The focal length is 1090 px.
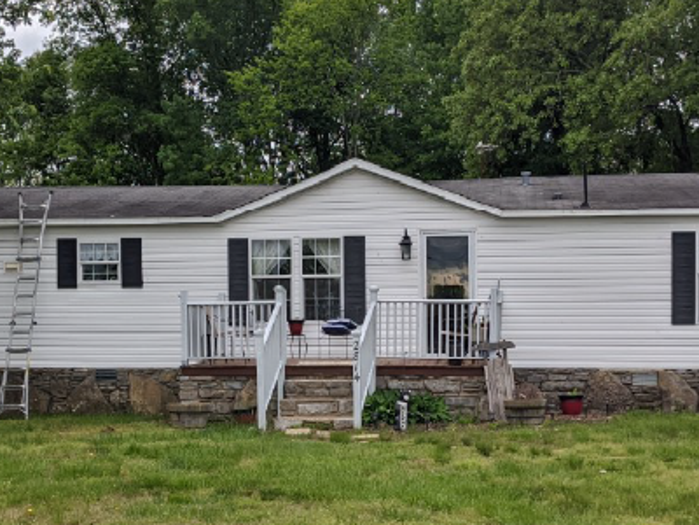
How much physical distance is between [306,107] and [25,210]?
15.7 meters

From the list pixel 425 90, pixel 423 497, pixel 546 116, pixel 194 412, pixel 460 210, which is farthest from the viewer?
pixel 425 90

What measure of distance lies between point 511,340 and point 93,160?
62.1 ft

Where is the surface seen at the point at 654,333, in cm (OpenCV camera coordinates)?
(442, 103, 1588)

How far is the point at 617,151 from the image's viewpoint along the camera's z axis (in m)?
28.0

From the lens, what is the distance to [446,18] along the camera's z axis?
113 ft

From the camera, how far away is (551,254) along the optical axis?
52.6 feet

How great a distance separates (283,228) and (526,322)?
3.85 metres

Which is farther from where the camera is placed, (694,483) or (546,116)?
(546,116)

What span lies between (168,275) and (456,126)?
44.4 feet

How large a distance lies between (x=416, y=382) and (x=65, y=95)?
23.4 m

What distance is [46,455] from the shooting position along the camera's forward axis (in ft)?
36.9

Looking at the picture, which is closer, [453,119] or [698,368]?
[698,368]

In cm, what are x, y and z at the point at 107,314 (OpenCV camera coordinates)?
(-374, 80, 1677)

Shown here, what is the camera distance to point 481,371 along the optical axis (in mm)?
14233

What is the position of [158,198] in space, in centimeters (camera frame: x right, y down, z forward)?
(-314, -105, 1783)

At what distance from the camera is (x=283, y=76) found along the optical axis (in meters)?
31.7

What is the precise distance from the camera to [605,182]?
57.9 ft

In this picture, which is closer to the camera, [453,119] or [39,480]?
[39,480]

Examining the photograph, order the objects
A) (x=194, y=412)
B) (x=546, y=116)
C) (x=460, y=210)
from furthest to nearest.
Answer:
(x=546, y=116) → (x=460, y=210) → (x=194, y=412)

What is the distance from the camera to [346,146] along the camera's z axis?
32.9m

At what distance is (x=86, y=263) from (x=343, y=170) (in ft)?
14.1

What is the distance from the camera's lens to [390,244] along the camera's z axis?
1606cm
